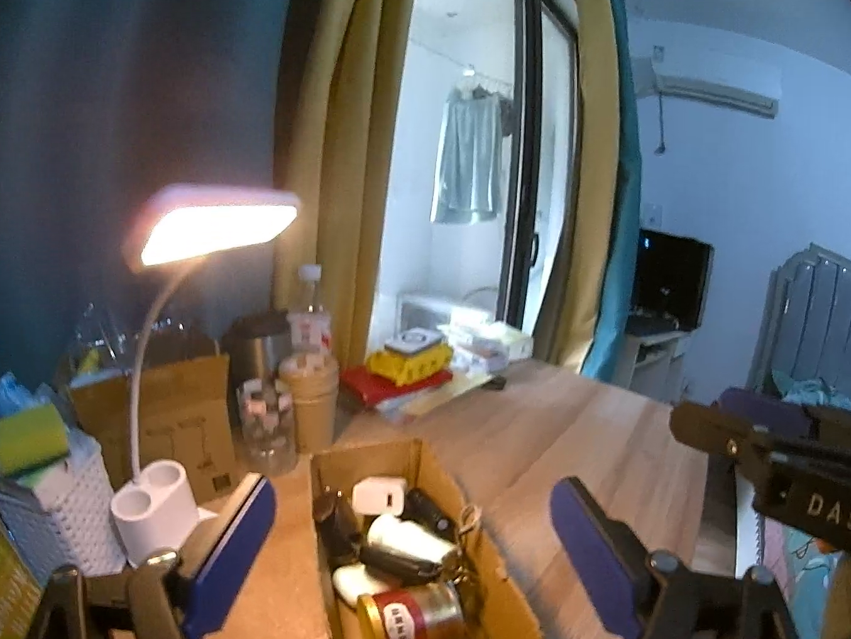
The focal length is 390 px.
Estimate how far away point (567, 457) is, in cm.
49.8
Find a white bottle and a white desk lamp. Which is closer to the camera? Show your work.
White bottle: at (309, 319), depth ≈ 50.7 cm
White desk lamp: at (186, 222), depth ≈ 14.7 cm
Depths: 14.7 < 50.7
Answer: white desk lamp
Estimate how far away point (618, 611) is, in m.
0.064
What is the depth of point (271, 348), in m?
0.463
